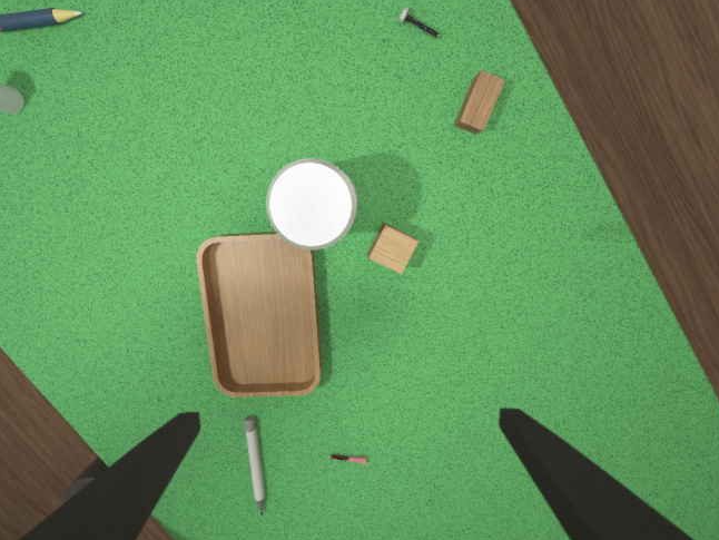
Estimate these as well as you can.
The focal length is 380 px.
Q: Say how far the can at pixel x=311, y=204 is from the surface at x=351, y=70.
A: about 17.2cm
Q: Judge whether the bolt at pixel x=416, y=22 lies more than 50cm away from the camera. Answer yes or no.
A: no
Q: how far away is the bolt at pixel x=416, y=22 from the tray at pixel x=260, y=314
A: about 34.3cm
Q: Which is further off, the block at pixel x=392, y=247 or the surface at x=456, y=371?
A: the surface at x=456, y=371
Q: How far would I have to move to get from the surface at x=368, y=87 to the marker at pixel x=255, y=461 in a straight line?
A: about 45.7cm
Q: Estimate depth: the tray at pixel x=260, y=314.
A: about 43.5cm
